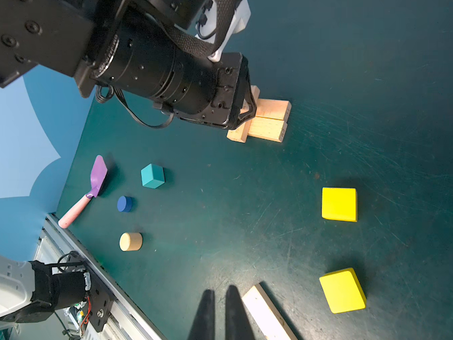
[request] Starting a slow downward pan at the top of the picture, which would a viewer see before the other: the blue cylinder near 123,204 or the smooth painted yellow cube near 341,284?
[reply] The blue cylinder
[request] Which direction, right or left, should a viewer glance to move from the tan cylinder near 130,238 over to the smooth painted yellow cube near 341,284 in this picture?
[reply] Right
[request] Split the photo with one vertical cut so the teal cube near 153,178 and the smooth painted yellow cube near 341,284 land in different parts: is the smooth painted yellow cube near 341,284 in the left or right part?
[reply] Right
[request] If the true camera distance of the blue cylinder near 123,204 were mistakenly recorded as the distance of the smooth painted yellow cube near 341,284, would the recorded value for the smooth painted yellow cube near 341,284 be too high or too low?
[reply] Too high
